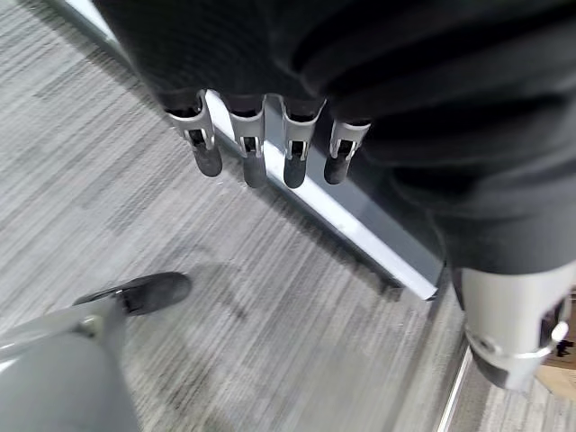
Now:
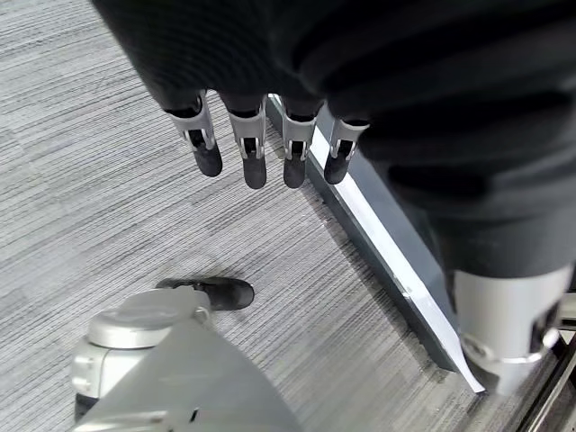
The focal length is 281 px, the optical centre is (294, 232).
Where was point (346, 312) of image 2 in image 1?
[292, 268]
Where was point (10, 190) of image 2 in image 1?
out of view
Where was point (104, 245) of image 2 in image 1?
out of view
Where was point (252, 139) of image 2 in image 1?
on the gripper
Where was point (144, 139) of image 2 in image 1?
[5, 155]
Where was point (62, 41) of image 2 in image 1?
out of view
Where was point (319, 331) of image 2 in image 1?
[272, 294]
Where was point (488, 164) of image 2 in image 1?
on the gripper
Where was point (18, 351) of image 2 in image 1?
out of view
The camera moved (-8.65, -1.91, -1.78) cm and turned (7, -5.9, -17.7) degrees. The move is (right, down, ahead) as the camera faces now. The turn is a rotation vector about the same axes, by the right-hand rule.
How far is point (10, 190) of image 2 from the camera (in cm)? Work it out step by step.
Same point in image 1: out of view, so can't triangulate
Depth ~ 46.4 cm
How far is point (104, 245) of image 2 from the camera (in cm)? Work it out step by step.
Same point in image 1: out of view, so can't triangulate
Depth ~ 48.8 cm
